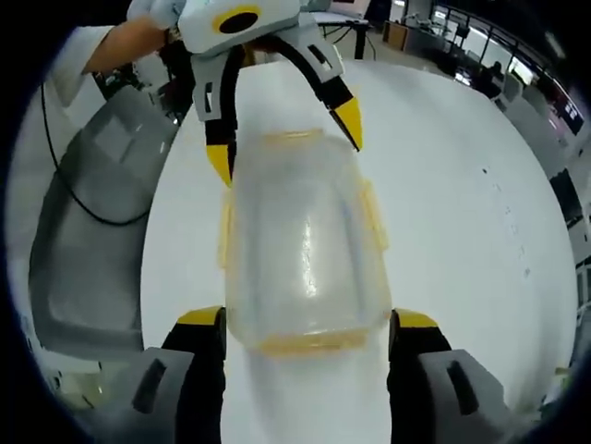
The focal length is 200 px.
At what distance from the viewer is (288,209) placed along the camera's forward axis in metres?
0.176

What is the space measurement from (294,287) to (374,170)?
183mm

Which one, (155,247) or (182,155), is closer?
(155,247)

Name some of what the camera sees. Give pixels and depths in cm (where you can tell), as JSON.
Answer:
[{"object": "container", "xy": [299, 250], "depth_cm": 16.1}, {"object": "black cable", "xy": [106, 221]}]

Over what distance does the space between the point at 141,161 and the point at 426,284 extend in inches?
19.00

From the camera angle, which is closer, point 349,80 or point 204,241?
point 204,241

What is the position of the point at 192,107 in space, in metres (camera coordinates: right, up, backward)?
(-0.265, 0.279, -0.352)

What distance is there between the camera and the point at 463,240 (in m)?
0.194

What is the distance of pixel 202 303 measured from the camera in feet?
0.587

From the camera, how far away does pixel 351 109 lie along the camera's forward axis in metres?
0.133

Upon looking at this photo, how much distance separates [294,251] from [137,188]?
1.014 ft

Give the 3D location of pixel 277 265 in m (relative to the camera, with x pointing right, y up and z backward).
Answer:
(-0.021, -0.034, -0.158)

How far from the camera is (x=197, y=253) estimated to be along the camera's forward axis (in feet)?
0.665

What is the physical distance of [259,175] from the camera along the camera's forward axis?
189mm

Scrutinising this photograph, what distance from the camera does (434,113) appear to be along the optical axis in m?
0.314

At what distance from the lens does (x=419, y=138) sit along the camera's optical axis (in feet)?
0.893

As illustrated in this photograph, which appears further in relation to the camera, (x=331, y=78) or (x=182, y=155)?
(x=182, y=155)

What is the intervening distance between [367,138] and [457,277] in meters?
0.235
